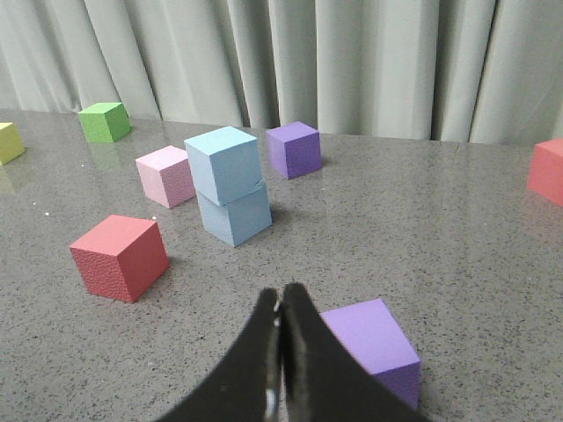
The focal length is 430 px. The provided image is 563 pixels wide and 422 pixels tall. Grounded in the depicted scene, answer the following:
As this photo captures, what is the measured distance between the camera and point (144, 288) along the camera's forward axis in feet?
1.473

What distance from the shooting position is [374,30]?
68.8 centimetres

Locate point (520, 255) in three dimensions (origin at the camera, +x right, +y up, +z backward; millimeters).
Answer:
(244, -55, -442)

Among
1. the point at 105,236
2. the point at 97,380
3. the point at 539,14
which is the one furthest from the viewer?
the point at 539,14

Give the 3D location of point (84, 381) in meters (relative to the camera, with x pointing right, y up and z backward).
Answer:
(-0.161, -0.149, -0.361)

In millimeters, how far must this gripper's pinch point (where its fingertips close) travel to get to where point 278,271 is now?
343

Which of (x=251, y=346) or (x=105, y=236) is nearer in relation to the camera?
(x=251, y=346)

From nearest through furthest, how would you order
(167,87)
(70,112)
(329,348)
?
(329,348)
(167,87)
(70,112)

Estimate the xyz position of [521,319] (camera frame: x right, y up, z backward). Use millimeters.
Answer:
(205, -100, -370)

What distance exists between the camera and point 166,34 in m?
0.841

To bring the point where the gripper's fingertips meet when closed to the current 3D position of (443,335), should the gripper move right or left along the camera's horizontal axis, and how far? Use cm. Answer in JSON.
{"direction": "right", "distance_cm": 13.5}

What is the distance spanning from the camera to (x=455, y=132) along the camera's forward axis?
689 millimetres

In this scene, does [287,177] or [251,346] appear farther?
[287,177]

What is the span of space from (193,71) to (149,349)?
59.8 cm

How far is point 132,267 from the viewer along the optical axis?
0.429 metres

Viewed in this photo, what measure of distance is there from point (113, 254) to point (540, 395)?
36.7 centimetres

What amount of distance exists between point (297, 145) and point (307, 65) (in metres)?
0.235

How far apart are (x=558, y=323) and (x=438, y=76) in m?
0.441

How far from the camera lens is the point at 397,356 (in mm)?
278

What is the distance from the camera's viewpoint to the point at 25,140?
2.985ft

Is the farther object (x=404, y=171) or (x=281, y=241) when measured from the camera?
(x=404, y=171)

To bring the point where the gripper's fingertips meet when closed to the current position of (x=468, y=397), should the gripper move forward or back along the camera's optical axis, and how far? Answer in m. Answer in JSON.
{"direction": "forward", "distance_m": 0.196}

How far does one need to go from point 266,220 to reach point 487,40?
0.407m

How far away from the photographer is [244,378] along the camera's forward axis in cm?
7.2

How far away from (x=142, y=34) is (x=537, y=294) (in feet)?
2.669

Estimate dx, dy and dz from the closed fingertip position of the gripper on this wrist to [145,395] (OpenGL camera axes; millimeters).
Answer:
(-108, -121, -227)

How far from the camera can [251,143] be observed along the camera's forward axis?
464mm
